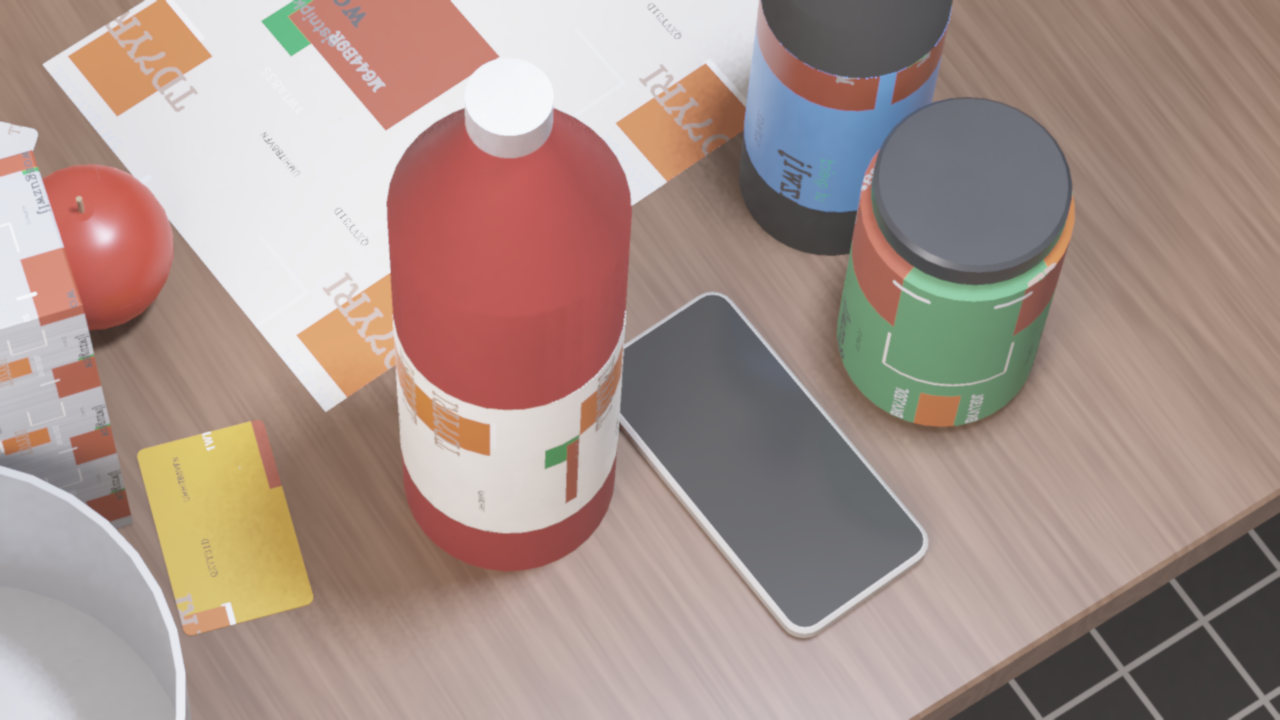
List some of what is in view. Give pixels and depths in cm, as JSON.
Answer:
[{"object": "jar", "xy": [954, 261], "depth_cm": 140.3}]

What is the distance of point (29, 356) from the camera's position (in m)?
1.339

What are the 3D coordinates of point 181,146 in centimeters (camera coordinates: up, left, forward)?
(9.2, 19.8, 157.5)

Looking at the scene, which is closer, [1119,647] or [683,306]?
[683,306]

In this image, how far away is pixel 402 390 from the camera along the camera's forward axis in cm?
140.3

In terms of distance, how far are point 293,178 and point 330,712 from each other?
245mm

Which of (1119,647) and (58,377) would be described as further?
(1119,647)

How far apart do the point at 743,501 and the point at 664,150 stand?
172mm

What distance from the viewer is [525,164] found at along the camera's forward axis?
4.090 feet

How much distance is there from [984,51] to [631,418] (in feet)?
0.794

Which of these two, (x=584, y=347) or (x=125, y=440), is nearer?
(x=584, y=347)

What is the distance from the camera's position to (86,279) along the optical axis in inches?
58.51

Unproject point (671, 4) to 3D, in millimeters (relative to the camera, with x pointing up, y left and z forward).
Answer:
(157, -14, 1615)

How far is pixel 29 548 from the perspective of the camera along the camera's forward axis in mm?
1438

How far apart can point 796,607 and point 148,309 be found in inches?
11.93

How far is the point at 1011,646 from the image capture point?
4.877ft

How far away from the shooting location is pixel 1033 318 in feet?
4.786

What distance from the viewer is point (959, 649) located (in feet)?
4.872
